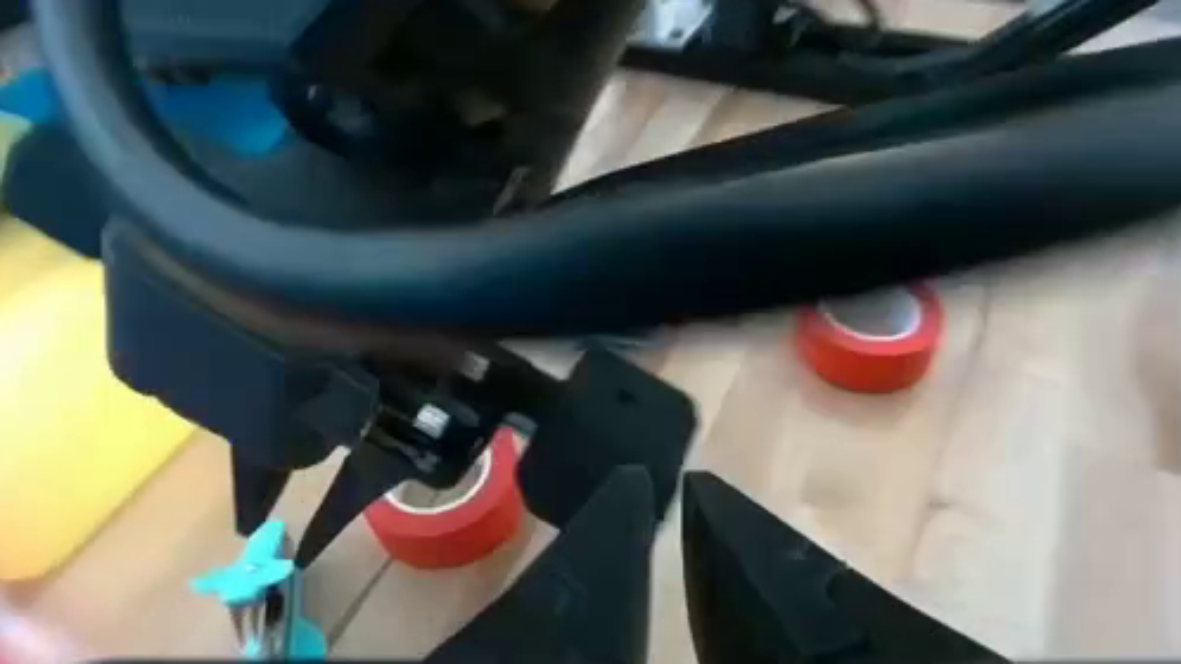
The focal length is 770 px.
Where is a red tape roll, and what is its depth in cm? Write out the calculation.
Pixel: (869, 337)
Opposite edges: (802, 357), (942, 331)
Apparent size = √((942 − 802)² + (357 − 331)²) = 142 px
Physical size ≈ 5.8 cm
Distance = focal length × physical size / apparent size = 770 × 5.8 / 142 = 31.5 cm
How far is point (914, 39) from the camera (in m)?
0.495
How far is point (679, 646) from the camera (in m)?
0.263
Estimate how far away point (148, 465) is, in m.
0.322
